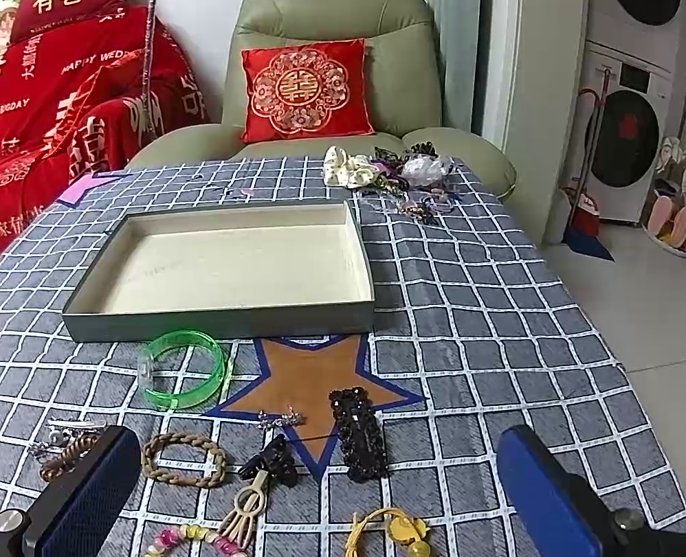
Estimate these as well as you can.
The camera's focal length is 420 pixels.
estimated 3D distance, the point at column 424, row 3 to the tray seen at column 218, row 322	1.554 meters.
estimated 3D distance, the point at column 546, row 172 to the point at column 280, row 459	1.509 meters.
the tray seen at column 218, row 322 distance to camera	0.347 meters.
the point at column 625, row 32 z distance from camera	1.313 meters.
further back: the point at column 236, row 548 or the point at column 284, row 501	The point at column 284, row 501.
